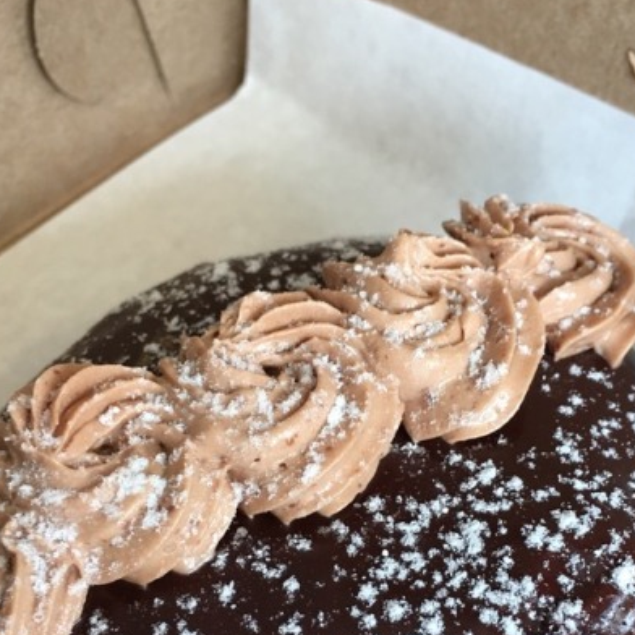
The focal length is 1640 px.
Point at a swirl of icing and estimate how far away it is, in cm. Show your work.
Position in the image: (110, 472)
Edge pixels: (10, 404), (214, 543)
Apparent size = √((214 - 10)² + (543 - 404)²) = 247 px
True size ≈ 3.0 cm
Depth = focal length × true size / apparent size = 1640 × 3.0 / 247 = 19.9 cm
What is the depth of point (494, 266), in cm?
22.4
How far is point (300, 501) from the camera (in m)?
0.203
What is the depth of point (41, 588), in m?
0.194
